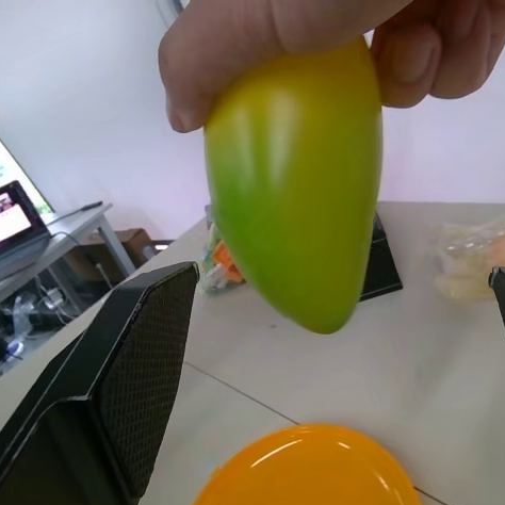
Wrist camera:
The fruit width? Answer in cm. Roughly 4.8 cm
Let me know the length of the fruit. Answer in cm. Roughly 7.0 cm
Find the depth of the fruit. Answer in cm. Roughly 10.5 cm
